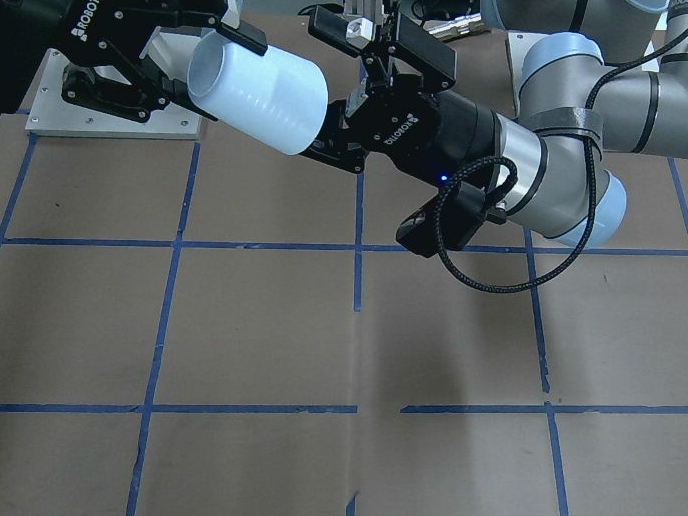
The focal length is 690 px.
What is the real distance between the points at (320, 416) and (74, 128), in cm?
59.6
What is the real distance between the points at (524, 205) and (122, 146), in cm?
71.5
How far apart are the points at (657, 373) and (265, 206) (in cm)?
58.4
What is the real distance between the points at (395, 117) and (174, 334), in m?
0.507
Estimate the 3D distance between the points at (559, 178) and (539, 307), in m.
0.374
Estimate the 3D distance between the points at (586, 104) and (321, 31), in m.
0.263
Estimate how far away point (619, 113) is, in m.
0.628
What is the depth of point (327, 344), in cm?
89.7
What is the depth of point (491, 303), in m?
0.939
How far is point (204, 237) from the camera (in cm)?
96.9
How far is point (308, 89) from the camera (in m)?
0.523
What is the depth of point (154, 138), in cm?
104.8
